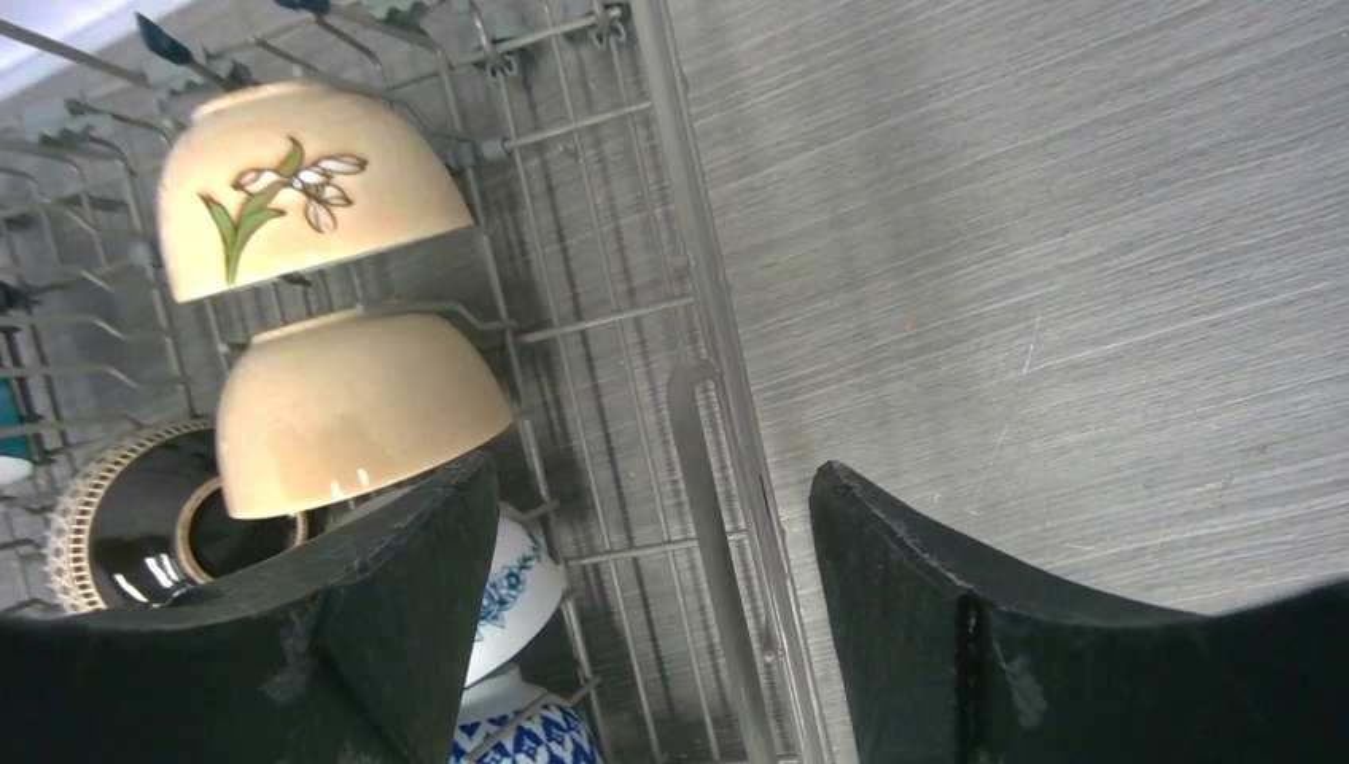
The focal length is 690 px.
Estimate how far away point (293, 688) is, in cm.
6.7
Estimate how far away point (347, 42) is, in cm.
36.2
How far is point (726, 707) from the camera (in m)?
0.35
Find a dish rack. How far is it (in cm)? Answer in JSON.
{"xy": [536, 86], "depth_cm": 34.4}
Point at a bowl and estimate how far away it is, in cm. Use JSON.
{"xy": [306, 183], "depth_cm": 22.9}
